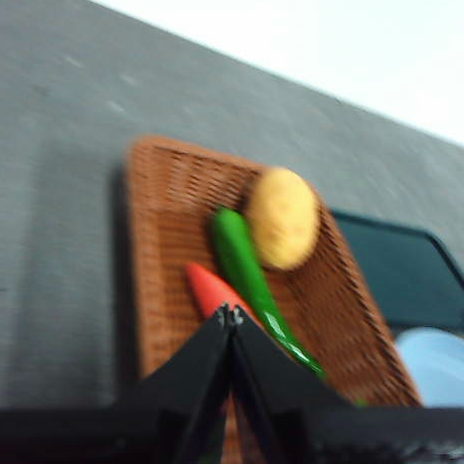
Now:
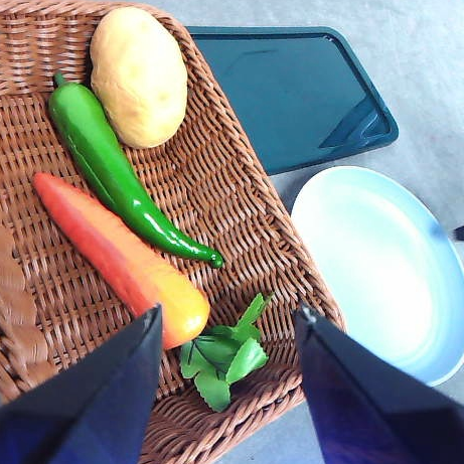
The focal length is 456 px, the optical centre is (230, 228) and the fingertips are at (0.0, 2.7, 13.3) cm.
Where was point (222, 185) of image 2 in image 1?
[335, 312]
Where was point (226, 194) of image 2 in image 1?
[338, 320]
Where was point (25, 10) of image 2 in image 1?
[211, 157]
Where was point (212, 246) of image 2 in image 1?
[316, 363]
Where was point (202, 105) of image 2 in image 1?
[327, 248]
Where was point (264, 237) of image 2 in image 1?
[369, 359]
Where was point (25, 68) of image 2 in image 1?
[196, 196]
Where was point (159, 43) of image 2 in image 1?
[302, 194]
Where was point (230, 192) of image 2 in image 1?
[342, 318]
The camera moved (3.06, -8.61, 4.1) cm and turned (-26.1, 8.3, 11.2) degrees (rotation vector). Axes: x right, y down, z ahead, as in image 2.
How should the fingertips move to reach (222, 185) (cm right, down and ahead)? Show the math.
Same point in image 1: (335, 312)
Lens distortion: small
Corrected for the turn = (335, 312) rotated by (26.1, -8.3, -11.2) degrees = (262, 86)
Shift in y = 86 - 185 = -99 px
Pixels from centre = 86 - 228 = -142 px
Depth = (focal length * move down - pixels from centre * move ahead) / shift = (456 * (-8.61) - (-142) * 4.1) / (-99) = (-3926.16 - (-582.2)) / (-99) = -3343.96 / (-99) = 33.8 cm
Right of the camera = (x - centre x) * depth / focal length = (222 - 230) * 33.8 / 456 = -0.6 cm
Down from the camera = (y - centre y) * depth / focal length = (185 - 228) * 33.8 / 456 = -3.2 cm
From the fingertips = (right, down, depth) - fingertips = (-0.6, -3.2, 33.8) - (0.0, 2.7, 13.3) = (-0.6, -5.9, 20.5) cm
Is that point where the fingertips would close? no
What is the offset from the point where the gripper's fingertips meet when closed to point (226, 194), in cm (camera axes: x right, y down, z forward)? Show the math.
Same point in image 1: (338, 320)
Lens distortion: small
Corrected for the turn = (338, 320) rotated by (26.1, -8.3, -11.2) degrees = (266, 93)
Shift in y = 93 - 194 = -101 px
Pixels from centre = 93 - 228 = -135 px
Depth = (focal length * move down - pixels from centre * move ahead) / shift = (456 * (-8.61) - (-135) * 4.1) / (-101) = (-3926.16 - (-553.5)) / (-101) = -3372.66 / (-101) = 33.4 cm
Right of the camera = (x - centre x) * depth / focal length = (226 - 230) * 33.4 / 456 = -0.3 cm
Down from the camera = (y - centre y) * depth / focal length = (194 - 228) * 33.4 / 456 = -2.5 cm
From the fingertips = (right, down, depth) - fingertips = (-0.3, -2.5, 33.4) - (0.0, 2.7, 13.3) = (-0.3, -5.2, 20.1) cm
Is that point where the fingertips would close? no
